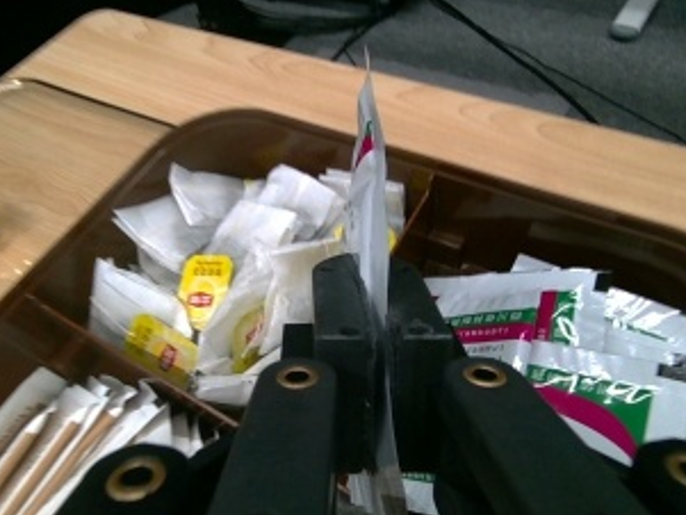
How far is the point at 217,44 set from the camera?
38.7cm

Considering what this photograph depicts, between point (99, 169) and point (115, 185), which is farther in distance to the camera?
point (99, 169)

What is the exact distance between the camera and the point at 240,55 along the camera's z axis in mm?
374

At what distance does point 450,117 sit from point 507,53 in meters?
1.26

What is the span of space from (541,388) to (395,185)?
0.335 ft

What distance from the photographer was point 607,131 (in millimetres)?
289

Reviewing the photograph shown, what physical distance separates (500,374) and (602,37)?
160.5 cm

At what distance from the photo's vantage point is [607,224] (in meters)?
0.18

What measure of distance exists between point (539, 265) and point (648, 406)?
0.07 metres

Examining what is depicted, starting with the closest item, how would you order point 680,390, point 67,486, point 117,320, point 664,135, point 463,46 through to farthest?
point 680,390 → point 67,486 → point 117,320 → point 664,135 → point 463,46

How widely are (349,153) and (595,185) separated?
0.450 feet

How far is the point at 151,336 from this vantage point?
197mm

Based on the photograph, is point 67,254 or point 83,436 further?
point 67,254

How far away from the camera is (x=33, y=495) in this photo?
0.566ft

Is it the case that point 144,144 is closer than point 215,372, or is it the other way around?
point 215,372

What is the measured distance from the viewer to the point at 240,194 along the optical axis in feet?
0.82

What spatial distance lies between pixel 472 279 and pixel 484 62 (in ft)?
4.47

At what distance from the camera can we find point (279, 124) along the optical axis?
9.31 inches

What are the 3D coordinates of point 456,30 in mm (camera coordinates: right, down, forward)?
(342, -685, 1510)

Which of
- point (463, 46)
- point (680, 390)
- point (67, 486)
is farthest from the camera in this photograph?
point (463, 46)

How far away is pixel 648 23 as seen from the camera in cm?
139.4

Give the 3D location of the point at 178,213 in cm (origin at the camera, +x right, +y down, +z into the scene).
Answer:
(-7.8, -2.1, 23.2)

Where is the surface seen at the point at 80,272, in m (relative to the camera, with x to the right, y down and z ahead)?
(-0.116, 0.007, 0.213)
